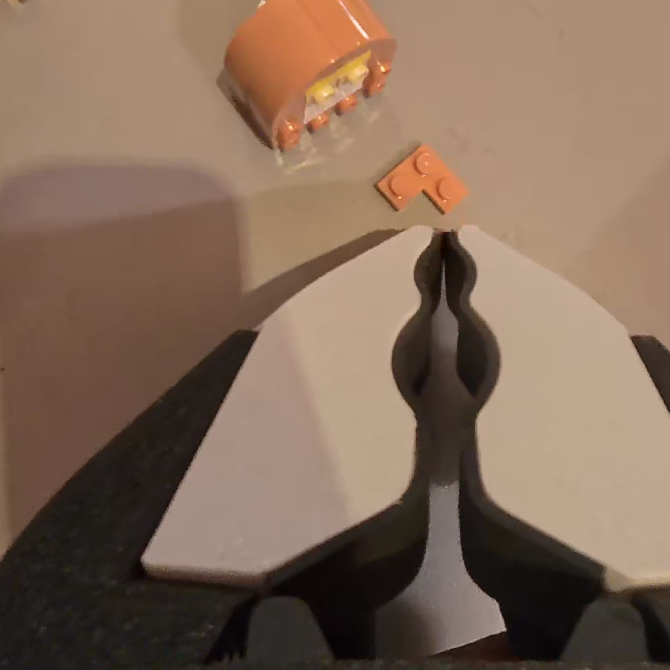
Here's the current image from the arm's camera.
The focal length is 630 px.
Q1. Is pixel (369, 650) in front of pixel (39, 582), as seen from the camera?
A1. no

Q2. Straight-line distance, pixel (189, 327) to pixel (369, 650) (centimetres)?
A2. 8.2

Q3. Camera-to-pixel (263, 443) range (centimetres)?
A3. 8.1

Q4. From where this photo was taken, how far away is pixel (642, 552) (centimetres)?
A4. 6.3

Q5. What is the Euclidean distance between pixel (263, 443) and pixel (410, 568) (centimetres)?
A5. 2.3

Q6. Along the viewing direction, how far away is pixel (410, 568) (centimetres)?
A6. 7.8

